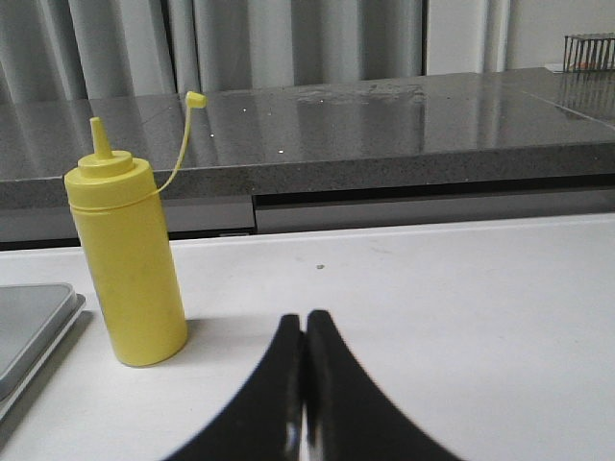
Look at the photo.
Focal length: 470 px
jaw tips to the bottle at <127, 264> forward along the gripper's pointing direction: 22.0 centimeters
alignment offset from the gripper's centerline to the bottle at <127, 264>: 13.6 centimeters to the left / 8.5 centimeters down
